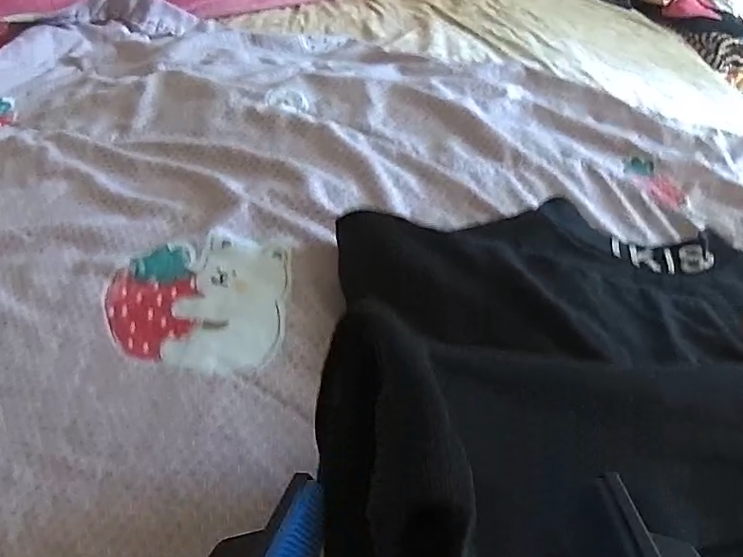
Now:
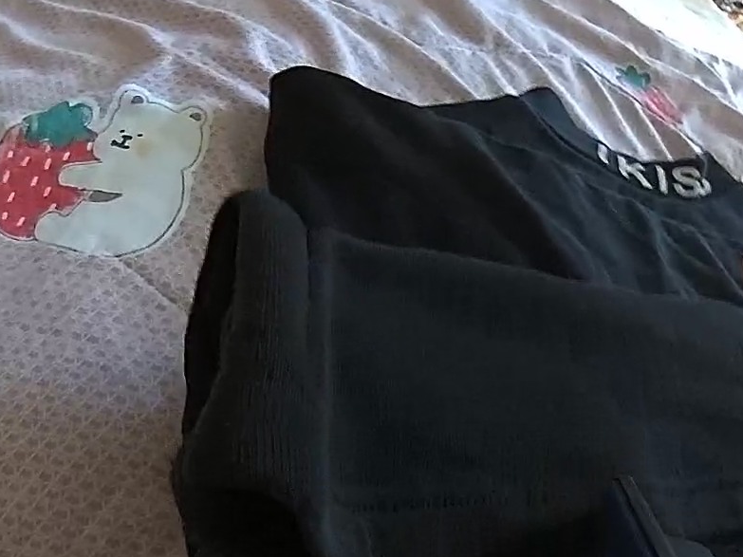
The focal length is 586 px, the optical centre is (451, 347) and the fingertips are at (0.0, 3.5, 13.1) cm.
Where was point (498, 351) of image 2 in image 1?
[541, 423]
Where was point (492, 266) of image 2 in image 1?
[531, 361]
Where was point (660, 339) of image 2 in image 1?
[671, 401]
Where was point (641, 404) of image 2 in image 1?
[656, 454]
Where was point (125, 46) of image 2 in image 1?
[203, 193]
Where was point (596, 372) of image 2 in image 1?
[616, 430]
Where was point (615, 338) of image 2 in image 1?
[634, 404]
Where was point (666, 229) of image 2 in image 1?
[675, 305]
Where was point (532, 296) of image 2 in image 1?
[569, 377]
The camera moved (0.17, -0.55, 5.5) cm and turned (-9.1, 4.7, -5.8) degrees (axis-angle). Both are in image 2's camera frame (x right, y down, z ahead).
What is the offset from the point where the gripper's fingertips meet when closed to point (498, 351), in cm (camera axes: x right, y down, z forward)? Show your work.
In image 1: (541, 423)
Lens distortion: too large to triangulate
Depth by eye ≈ 14.9 cm
Right of the camera = (x − centre x) × depth / focal length = (498 − 451) × 14.9 / 586 = 1.2 cm
Down from the camera = (y − centre y) × depth / focal length = (351 − 347) × 14.9 / 586 = 0.1 cm
From the fingertips = (right, down, depth) − fingertips = (1.2, 0.1, 14.9) − (0.0, 3.5, 13.1) = (1.2, -3.4, 1.8) cm
Would closing now pinch that exact spot? no
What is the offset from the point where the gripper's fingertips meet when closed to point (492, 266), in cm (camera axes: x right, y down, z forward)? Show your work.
In image 1: (531, 361)
Lens distortion: small
With the camera's turn undone = (531, 361) rotated by (9.1, -4.7, 5.8) degrees = (486, 273)
Disparity in y = 273 − 266 = 7 px, too small to triangulate
Depth by eye ≈ 16.3 cm
Right of the camera = (x − centre x) × depth / focal length = (492 − 451) × 16.3 / 586 = 1.1 cm
Down from the camera = (y − centre y) × depth / focal length = (266 − 347) × 16.3 / 586 = -2.3 cm
From the fingertips = (right, down, depth) − fingertips = (1.1, -2.3, 16.3) − (0.0, 3.5, 13.1) = (1.1, -5.8, 3.2) cm
Would closing now pinch that exact spot? no
